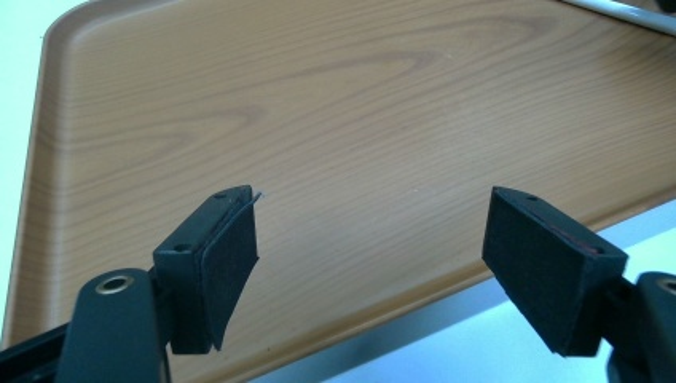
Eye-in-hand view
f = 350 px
i need the depth for the spot at pixel [668, 160]

151 mm

Can the camera see the bare tray right now?

Yes

